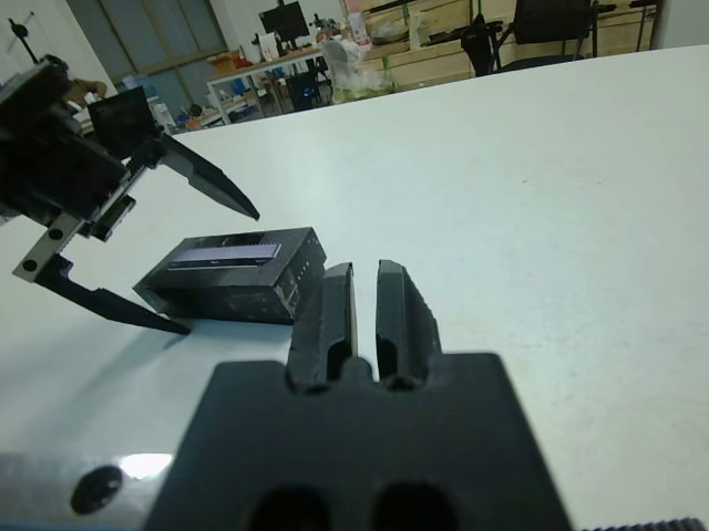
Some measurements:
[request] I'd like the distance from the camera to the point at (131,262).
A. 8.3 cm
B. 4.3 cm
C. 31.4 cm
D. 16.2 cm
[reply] C.
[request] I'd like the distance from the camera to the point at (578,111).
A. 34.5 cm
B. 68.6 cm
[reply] A.
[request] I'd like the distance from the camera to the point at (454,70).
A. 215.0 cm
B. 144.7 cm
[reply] A.
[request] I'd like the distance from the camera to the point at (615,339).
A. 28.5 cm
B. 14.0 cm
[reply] B.
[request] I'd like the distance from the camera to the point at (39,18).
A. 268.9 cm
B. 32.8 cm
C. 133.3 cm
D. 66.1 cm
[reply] A.
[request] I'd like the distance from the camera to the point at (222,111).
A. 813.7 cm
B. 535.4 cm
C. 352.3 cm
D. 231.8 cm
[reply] C.
